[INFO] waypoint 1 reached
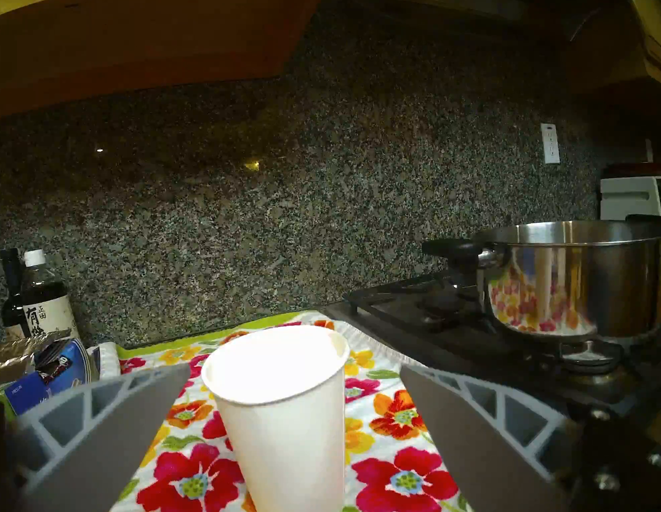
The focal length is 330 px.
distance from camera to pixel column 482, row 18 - 30 inches
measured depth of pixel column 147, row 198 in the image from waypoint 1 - 21 inches
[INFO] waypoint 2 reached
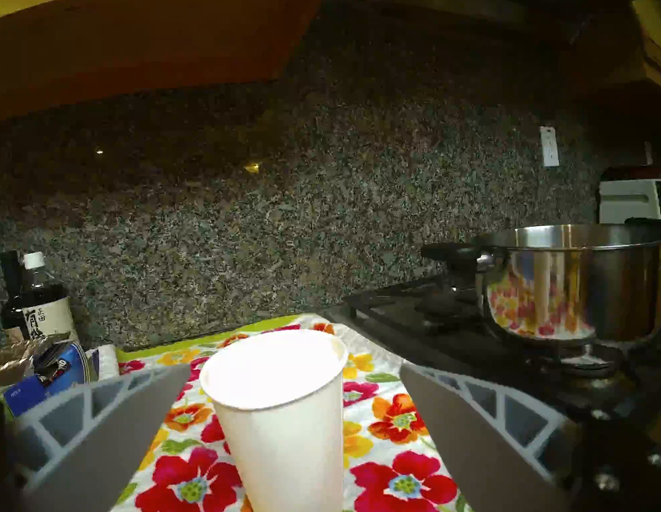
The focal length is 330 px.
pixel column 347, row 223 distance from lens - 27 inches
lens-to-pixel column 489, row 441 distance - 3 inches
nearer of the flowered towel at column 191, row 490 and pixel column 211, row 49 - the flowered towel at column 191, row 490
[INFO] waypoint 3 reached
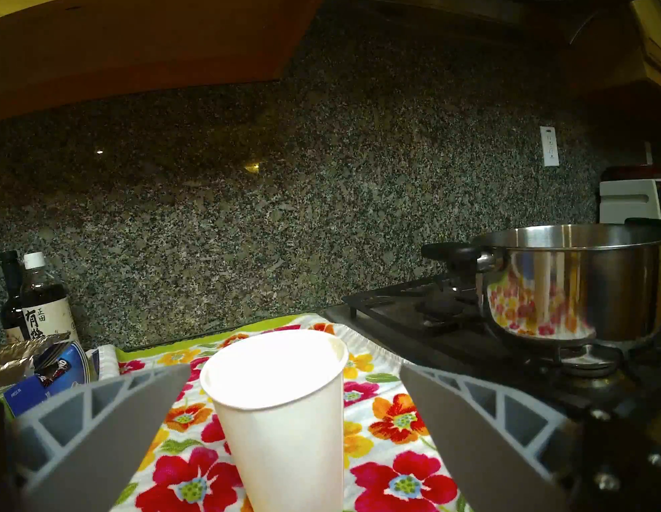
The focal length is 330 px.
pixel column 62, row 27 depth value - 12 inches
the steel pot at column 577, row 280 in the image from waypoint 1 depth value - 10 inches
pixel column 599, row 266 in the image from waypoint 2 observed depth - 9 inches
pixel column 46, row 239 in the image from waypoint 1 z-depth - 18 inches
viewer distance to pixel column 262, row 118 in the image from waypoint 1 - 24 inches
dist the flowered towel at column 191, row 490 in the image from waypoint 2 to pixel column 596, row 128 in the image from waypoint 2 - 55 inches
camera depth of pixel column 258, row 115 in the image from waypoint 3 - 23 inches
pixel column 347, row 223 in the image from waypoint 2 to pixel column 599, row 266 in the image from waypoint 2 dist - 19 inches
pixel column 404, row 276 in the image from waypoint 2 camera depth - 29 inches
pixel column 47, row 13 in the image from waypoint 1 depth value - 10 inches
